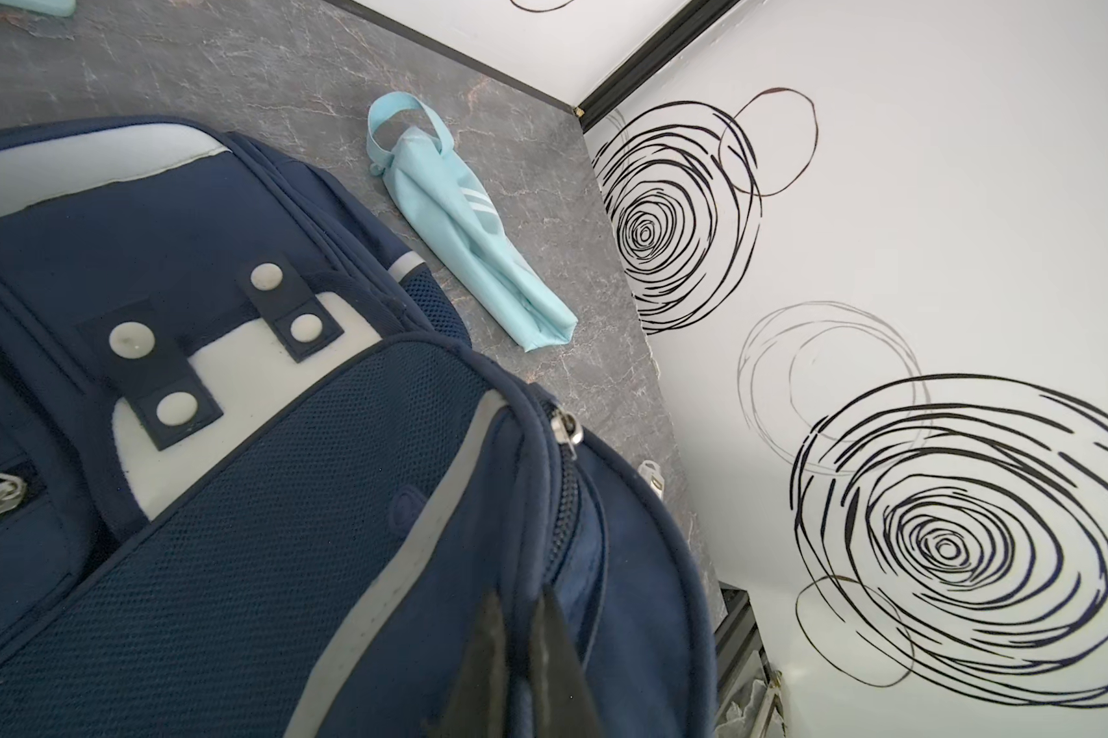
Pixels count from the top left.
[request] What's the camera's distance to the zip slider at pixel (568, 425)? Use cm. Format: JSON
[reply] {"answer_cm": 13.9}
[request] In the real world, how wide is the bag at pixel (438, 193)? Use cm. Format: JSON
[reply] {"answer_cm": 6.7}
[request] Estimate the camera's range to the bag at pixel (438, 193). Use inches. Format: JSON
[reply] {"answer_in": 14.0}
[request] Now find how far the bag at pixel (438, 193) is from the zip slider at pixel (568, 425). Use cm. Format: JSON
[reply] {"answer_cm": 27.2}
